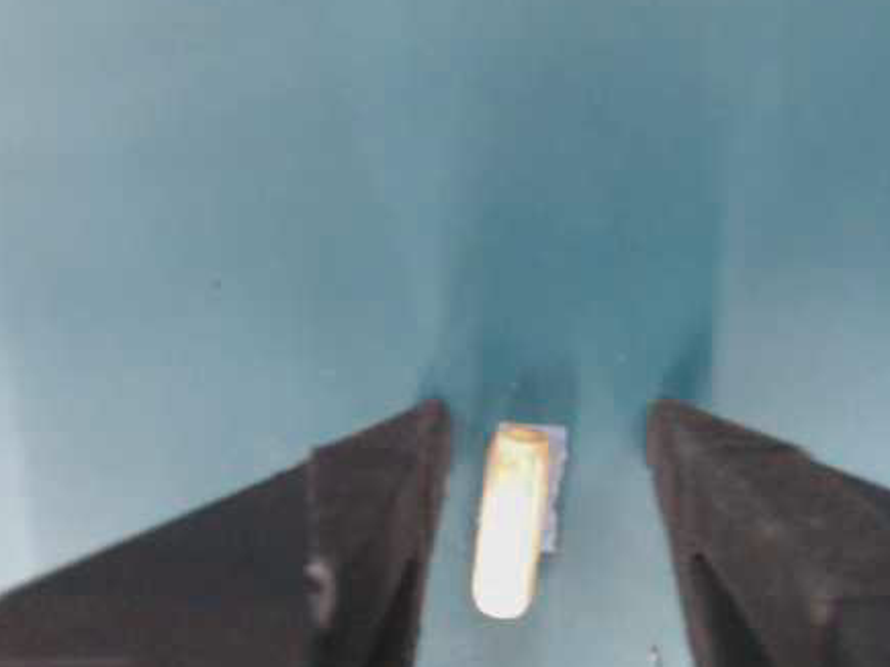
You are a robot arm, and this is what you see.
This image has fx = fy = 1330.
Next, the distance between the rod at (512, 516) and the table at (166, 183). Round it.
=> 2 in
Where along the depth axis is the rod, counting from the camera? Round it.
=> 7 in
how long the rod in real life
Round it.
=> 1 in
